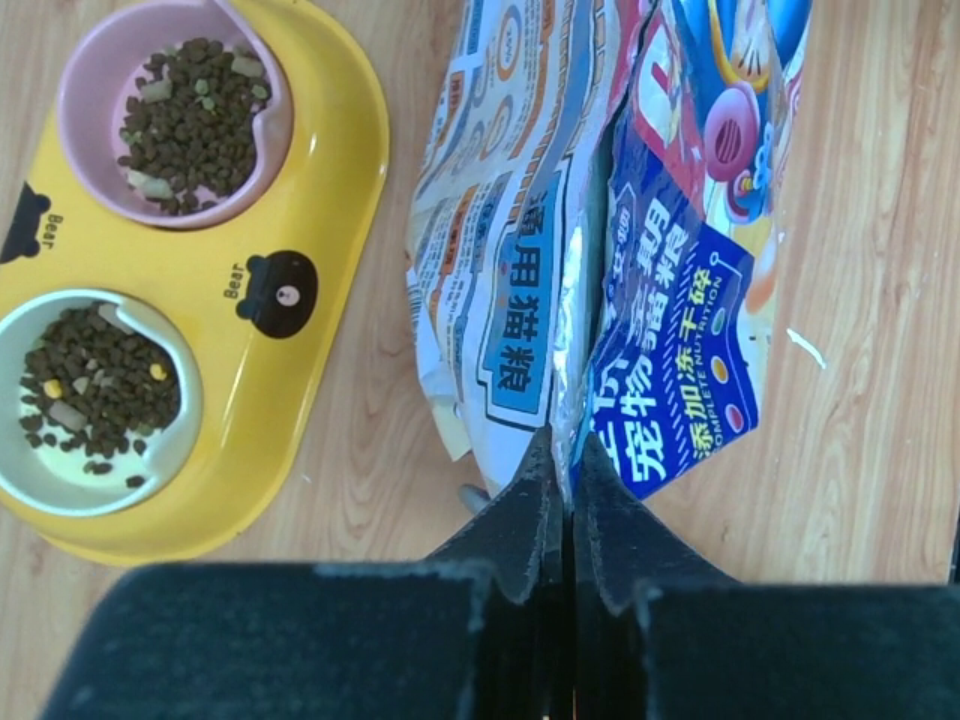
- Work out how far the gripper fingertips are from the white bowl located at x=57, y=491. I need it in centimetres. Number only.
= 37.9
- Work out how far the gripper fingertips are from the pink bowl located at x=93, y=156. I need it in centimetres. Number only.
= 38.2
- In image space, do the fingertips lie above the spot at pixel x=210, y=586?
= yes
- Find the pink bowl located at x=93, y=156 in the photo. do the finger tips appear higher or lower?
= lower
